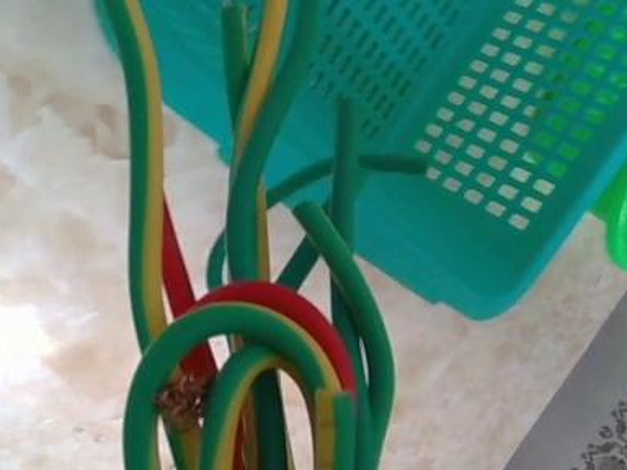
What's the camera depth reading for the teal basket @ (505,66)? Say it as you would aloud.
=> Fourteen inches
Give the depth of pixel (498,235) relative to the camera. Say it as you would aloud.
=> Thirteen inches
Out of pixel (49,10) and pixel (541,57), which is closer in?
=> Pixel (49,10)
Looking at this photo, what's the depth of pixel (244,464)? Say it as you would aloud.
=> Three inches
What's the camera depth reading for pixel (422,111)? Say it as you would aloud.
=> Fourteen inches
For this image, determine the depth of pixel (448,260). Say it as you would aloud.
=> Twelve inches
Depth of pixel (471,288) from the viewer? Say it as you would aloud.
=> Eleven inches
